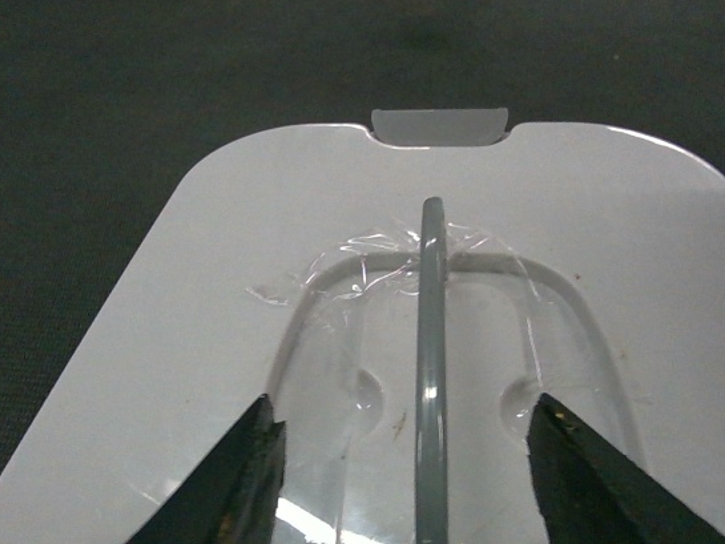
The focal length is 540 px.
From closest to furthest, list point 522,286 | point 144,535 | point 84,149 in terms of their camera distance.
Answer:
point 144,535 → point 522,286 → point 84,149

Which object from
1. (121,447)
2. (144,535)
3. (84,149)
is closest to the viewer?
(144,535)

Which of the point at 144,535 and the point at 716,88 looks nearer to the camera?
the point at 144,535

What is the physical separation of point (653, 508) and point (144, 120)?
374 mm

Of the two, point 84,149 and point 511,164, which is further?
point 84,149

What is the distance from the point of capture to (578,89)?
36.5 cm

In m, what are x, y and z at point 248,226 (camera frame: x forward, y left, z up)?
(0.199, 0.042, 0.017)

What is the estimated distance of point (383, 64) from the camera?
1.368 ft

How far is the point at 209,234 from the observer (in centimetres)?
19.8

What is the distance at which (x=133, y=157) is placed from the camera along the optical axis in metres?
0.33

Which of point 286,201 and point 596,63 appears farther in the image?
point 596,63

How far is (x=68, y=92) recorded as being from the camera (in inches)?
16.30

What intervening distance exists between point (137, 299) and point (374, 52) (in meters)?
0.33

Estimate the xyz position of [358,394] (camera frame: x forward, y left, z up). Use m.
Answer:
(0.159, 0.001, -0.037)

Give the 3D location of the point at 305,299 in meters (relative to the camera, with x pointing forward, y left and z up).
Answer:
(0.174, 0.019, -0.009)

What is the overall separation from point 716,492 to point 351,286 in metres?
0.12

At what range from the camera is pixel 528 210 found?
188 mm

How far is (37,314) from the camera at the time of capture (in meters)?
0.22

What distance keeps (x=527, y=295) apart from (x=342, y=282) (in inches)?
2.63

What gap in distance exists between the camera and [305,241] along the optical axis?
18.9 cm

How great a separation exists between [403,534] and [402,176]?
0.14 m

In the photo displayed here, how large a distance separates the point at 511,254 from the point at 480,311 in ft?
0.10

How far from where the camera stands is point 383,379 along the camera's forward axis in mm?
161
